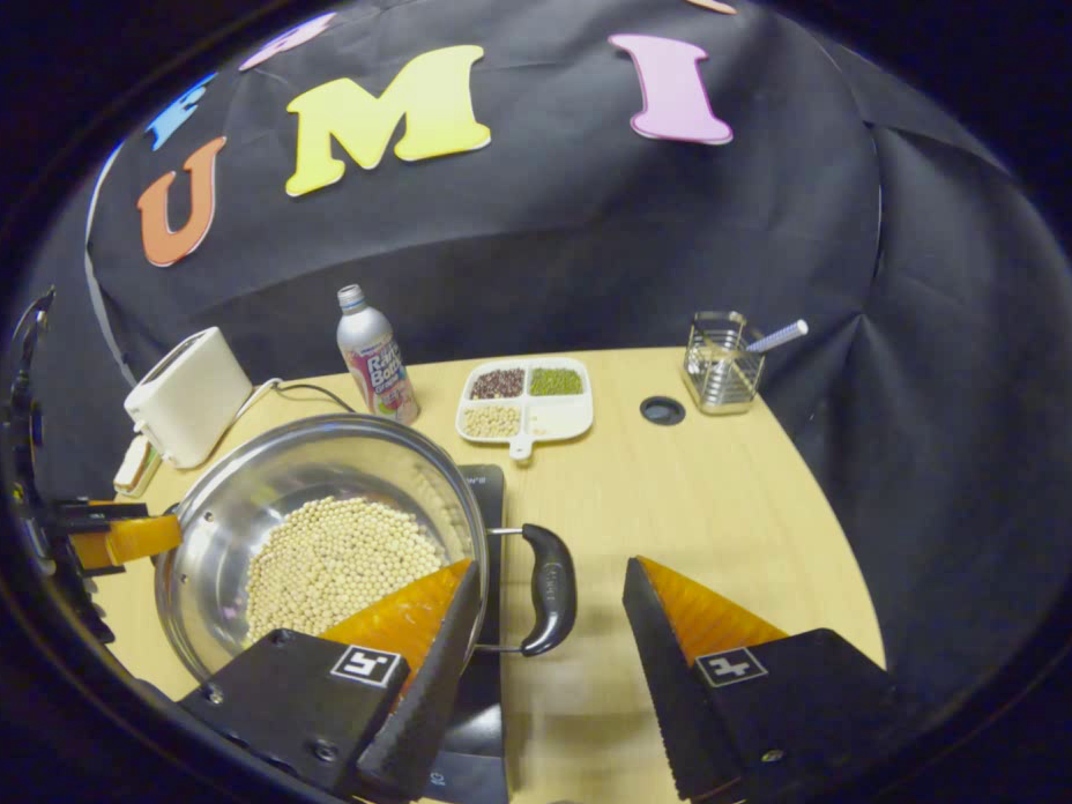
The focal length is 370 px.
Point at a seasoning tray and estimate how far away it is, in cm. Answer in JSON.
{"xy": [553, 414], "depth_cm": 41.8}
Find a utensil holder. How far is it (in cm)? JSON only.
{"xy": [717, 371], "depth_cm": 36.7}
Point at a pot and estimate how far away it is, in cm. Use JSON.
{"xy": [348, 454], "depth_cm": 25.4}
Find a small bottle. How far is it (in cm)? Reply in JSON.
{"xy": [364, 330], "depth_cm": 35.1}
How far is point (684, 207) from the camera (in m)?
0.467
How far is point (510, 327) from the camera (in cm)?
62.9
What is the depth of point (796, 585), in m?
0.239
